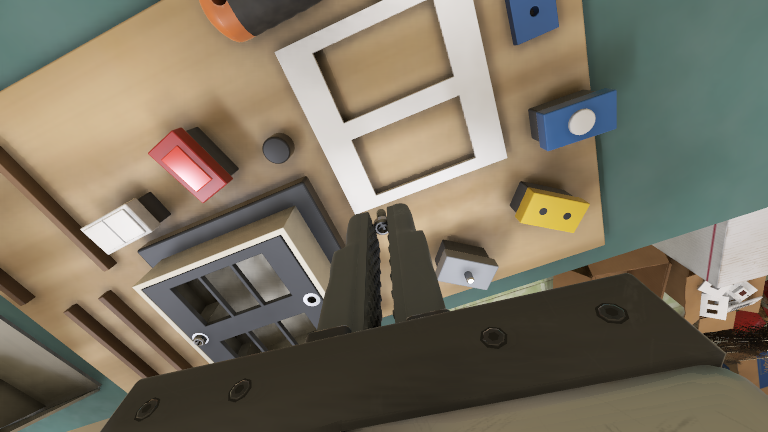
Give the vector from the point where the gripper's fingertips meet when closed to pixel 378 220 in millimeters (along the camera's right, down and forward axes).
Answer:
(-2, -3, -4)

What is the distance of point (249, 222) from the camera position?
0.233 metres

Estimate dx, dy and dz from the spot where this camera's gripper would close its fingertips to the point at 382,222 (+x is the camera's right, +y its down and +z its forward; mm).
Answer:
(0, -2, -4)

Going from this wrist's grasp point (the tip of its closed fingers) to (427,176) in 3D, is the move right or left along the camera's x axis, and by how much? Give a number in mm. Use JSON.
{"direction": "right", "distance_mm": 33}

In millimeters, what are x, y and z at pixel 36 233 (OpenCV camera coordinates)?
(-284, 14, 250)

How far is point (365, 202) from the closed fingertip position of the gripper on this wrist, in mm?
86

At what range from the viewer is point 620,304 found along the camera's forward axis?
0.055 m

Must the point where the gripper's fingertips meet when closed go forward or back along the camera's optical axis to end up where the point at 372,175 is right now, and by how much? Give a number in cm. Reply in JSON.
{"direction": "forward", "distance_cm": 8.2}

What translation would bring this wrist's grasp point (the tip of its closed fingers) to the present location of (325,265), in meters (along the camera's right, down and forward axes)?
(-0.045, 0.034, 0.087)

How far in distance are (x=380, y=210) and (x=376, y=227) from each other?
0.61 inches

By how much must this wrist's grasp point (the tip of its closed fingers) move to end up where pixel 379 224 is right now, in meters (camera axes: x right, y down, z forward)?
(-0.002, -0.001, -0.002)

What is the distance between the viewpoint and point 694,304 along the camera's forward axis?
1.102m

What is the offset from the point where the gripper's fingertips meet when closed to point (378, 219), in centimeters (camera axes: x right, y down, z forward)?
(-0.2, -0.3, -0.3)

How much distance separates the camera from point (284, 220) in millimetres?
207

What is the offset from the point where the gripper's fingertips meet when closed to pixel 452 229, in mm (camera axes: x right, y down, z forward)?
(58, 7, 106)

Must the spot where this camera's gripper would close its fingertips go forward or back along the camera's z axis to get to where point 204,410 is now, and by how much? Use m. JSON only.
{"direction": "back", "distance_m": 0.094}

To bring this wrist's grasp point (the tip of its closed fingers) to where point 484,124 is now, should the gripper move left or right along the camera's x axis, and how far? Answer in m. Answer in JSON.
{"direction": "right", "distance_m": 0.070}

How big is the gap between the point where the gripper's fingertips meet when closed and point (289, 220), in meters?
0.085
